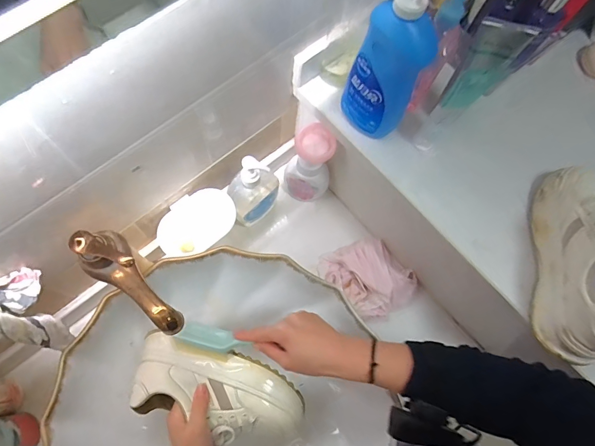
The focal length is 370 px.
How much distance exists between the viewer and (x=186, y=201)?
59.8cm

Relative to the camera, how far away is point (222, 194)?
24.01 inches

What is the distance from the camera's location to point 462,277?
0.659 m

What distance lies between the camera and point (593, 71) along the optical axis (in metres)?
0.613

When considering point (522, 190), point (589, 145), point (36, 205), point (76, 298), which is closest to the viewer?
point (36, 205)

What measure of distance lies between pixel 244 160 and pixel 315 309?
0.251 m

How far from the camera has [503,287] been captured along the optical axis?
49.7cm

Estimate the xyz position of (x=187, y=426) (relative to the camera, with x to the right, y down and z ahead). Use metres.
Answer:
(-0.137, 0.253, 0.437)

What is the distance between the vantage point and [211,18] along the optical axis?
37.1cm

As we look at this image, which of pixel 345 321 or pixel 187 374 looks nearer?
pixel 187 374

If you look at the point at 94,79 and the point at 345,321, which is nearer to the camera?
the point at 94,79

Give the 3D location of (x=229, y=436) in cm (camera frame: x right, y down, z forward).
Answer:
(-9.1, 28.7, 47.4)

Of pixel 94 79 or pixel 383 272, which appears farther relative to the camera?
pixel 383 272

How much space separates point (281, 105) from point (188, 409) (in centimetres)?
47.5

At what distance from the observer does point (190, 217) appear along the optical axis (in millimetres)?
588

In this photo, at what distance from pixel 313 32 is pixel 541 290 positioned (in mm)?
446

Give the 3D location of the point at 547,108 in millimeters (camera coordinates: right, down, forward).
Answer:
(544, -246, 865)

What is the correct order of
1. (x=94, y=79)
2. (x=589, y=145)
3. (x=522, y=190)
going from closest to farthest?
1. (x=94, y=79)
2. (x=522, y=190)
3. (x=589, y=145)

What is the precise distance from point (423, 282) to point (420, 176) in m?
0.256

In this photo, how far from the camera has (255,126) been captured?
641 millimetres

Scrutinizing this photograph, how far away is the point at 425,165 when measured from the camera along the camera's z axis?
0.542m

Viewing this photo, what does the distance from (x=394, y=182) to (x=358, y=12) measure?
0.219m

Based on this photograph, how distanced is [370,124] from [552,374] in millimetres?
359
